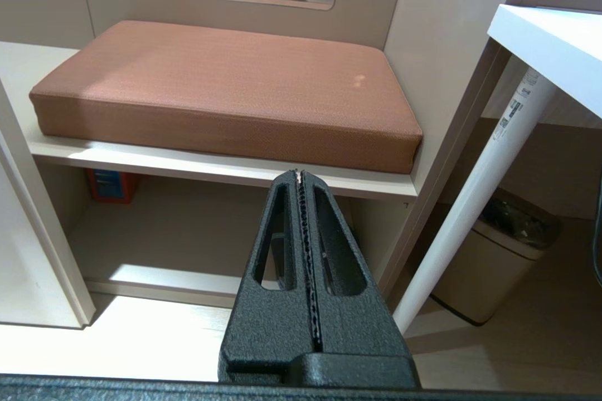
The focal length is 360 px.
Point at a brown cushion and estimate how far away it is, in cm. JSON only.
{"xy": [228, 89], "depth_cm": 65.5}
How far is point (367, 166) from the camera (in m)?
0.65
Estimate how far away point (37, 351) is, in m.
0.79
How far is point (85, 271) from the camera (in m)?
0.88
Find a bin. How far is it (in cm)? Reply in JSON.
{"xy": [496, 257], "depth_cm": 78.6}
